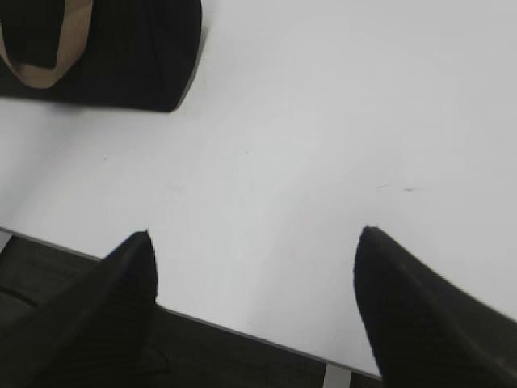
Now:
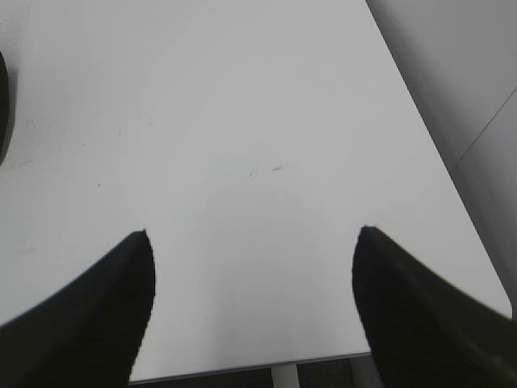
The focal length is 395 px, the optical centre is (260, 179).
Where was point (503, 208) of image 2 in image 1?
out of view
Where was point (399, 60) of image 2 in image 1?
out of view
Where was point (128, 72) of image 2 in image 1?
[297, 58]
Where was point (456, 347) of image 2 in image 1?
on the gripper
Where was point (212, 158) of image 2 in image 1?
[348, 159]
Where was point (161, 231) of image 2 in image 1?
[284, 209]
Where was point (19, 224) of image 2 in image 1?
[177, 162]
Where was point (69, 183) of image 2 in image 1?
[222, 142]
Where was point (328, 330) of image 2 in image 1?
hidden
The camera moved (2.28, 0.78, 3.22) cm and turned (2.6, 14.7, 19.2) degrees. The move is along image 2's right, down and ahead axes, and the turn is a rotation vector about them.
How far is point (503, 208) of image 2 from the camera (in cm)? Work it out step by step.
Match in image 1: out of view, so can't triangulate
Depth ≈ 36.8 cm
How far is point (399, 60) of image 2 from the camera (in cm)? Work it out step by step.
Match in image 1: out of view, so can't triangulate
Depth ≈ 50.5 cm
